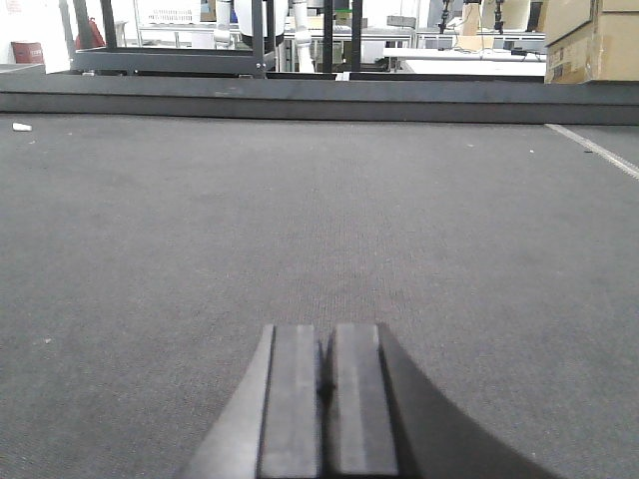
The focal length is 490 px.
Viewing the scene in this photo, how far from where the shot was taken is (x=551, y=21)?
1.11m

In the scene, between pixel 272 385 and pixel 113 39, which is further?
pixel 113 39

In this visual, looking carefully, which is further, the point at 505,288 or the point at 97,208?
the point at 97,208

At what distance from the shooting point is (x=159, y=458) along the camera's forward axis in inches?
9.96

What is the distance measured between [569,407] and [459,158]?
20.16 inches

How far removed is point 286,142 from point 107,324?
525mm

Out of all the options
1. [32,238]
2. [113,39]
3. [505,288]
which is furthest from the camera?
[113,39]

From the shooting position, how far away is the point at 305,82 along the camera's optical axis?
96.5 centimetres

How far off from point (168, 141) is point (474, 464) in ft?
2.72

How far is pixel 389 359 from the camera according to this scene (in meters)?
0.10

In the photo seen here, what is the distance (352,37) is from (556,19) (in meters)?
0.96

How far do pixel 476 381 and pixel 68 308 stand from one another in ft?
0.98

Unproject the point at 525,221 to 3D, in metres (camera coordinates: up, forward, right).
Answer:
(-0.001, 0.538, 0.225)

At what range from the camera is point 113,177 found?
0.66m

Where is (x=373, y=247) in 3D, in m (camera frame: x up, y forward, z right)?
(-0.027, 0.477, 0.054)

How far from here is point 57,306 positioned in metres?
0.38

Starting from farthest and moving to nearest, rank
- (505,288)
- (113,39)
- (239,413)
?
(113,39), (505,288), (239,413)

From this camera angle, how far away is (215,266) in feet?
1.44

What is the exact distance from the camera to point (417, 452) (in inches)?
2.71

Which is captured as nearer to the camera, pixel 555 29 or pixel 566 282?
pixel 566 282

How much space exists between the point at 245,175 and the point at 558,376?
469mm

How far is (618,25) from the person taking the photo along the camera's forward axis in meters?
0.88

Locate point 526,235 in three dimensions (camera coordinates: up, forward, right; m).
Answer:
(-0.016, 0.506, 0.213)
